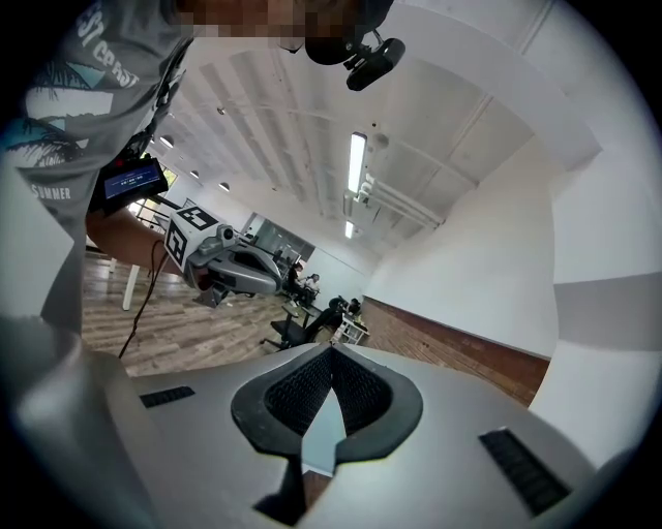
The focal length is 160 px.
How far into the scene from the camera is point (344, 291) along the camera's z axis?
5008 millimetres

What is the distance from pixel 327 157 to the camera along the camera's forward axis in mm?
2826

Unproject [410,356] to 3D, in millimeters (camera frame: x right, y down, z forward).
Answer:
(767, 890, 1356)

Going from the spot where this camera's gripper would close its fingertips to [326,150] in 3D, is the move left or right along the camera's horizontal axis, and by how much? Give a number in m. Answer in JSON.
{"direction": "left", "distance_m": 0.132}

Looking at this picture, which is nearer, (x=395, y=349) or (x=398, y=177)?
(x=395, y=349)

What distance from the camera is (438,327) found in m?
1.234

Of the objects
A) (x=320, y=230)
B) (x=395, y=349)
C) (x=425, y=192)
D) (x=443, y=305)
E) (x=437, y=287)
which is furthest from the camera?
(x=320, y=230)

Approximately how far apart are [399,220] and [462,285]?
246.1 cm

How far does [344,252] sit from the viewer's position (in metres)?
5.074

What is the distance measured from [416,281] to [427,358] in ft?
3.413

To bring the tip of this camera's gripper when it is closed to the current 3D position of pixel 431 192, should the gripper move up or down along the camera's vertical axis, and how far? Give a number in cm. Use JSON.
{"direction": "up", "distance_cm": 117.0}

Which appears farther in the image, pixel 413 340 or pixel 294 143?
pixel 294 143

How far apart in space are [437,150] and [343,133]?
56.92 inches

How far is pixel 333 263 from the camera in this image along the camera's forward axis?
505.6 cm

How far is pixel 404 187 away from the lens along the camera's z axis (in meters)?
2.306

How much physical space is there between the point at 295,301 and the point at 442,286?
4.034 metres

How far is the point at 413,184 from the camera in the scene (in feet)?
6.968

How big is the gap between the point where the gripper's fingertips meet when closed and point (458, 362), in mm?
1243

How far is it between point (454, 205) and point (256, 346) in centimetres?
334.2

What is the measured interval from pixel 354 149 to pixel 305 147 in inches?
64.58

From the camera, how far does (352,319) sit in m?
3.123

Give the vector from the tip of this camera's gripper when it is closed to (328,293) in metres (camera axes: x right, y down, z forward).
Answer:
(-0.155, 0.781, 4.892)

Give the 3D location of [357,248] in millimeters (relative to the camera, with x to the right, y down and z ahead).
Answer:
(787, -648, 5089)

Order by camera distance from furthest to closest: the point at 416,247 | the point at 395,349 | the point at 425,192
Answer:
the point at 416,247, the point at 425,192, the point at 395,349

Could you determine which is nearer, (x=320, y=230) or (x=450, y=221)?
(x=450, y=221)

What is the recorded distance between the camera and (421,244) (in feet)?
8.007

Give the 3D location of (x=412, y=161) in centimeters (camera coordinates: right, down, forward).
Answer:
(107.9, -146.3, 177.3)
